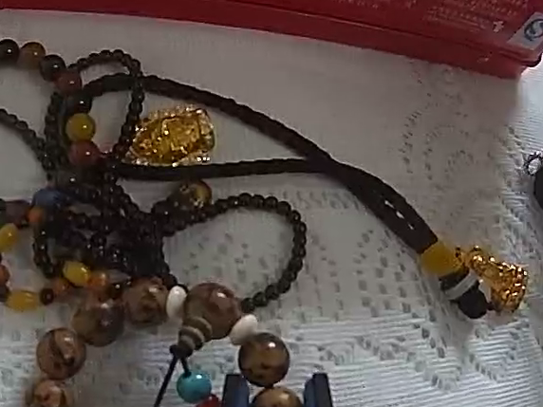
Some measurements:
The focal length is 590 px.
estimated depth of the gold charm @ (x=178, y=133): 6.2 inches
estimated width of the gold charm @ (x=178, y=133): 0.9 inches
